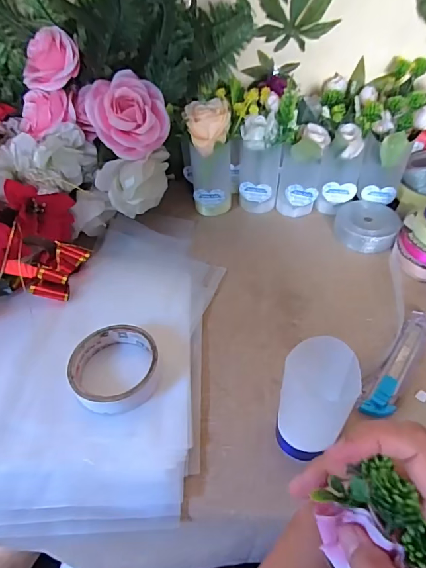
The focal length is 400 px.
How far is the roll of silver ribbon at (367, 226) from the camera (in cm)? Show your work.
Opposite edges: (333, 225), (401, 225)
Physical size ≈ 9.2 cm
Size in pixels = 401 - 333 = 68 px
Depth = focal length × physical size / size in pixels = 400 × 9.2 / 68 = 54.1 cm
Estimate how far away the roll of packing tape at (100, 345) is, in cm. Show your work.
Opposite edges: (66, 371), (157, 371)
Physical size ≈ 9.0 cm
Size in pixels = 157 - 66 = 91 px
Depth = focal length × physical size / size in pixels = 400 × 9.0 / 91 = 39.6 cm
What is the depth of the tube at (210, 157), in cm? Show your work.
Opposite edges: (205, 100), (219, 215)
Physical size ≈ 15.7 cm
Size in pixels = √((219 - 205)² + (215 - 100)²) = 116 px
Depth = focal length × physical size / size in pixels = 400 × 15.7 / 116 = 54.1 cm
